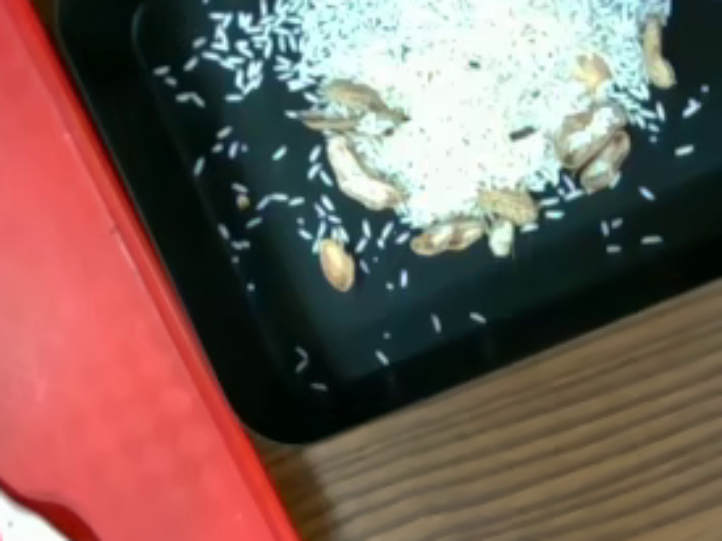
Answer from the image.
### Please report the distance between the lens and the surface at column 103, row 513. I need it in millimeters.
The surface at column 103, row 513 sits about 352 mm away.

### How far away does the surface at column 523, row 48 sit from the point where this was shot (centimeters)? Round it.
Depth: 30 cm.

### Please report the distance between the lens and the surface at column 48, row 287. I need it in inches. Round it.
Depth: 14 in.

